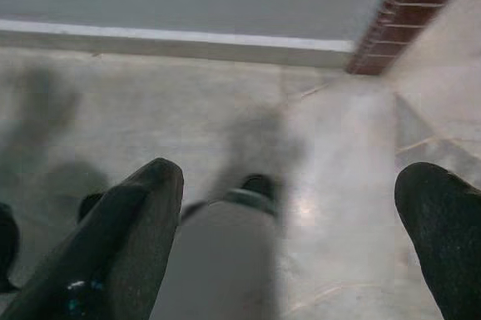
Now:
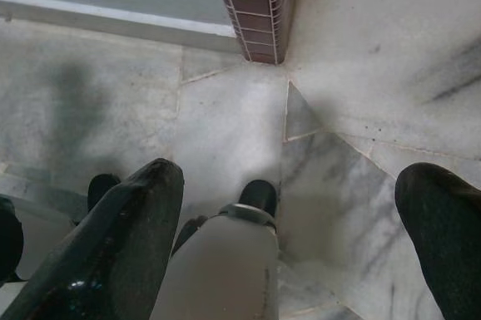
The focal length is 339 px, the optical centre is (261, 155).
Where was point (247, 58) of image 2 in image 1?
[350, 72]
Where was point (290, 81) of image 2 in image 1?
[396, 91]
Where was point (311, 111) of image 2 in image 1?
[421, 120]
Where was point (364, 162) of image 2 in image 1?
out of view
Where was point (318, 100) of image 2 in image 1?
[426, 107]
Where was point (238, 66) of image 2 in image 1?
[339, 80]
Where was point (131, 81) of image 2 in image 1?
[229, 105]
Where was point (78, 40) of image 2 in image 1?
[170, 67]
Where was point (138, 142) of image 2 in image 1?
[244, 166]
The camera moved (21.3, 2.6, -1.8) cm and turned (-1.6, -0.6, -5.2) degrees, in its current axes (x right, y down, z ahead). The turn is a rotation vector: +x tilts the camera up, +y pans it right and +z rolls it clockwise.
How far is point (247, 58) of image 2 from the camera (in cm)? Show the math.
In image 1: (350, 72)
Lens distortion: small
Corrected for the turn = (350, 72) rotated by (1.6, 0.6, 5.2) degrees = (362, 70)
Disparity in x = 362 - 247 = 115 px
Pixels from centre = 362 - 261 = 101 px
Depth = (focal length * move right - pixels from centre * move ahead) / disparity = (339 * 21.3 - 101 * (-1.8)) / 115 = (7220.7 - (-181.8)) / 115 = 7402.5 / 115 = 64.4 cm
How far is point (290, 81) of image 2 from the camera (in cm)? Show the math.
In image 1: (396, 91)
Lens distortion: small
Corrected for the turn = (396, 91) rotated by (1.6, 0.6, 5.2) degrees = (407, 94)
Disparity in x = 407 - 290 = 117 px
Pixels from centre = 407 - 261 = 146 px
Depth = (focal length * move right - pixels from centre * move ahead) / disparity = (339 * 21.3 - 146 * (-1.8)) / 117 = (7220.7 - (-262.8)) / 117 = 7483.5 / 117 = 64.0 cm
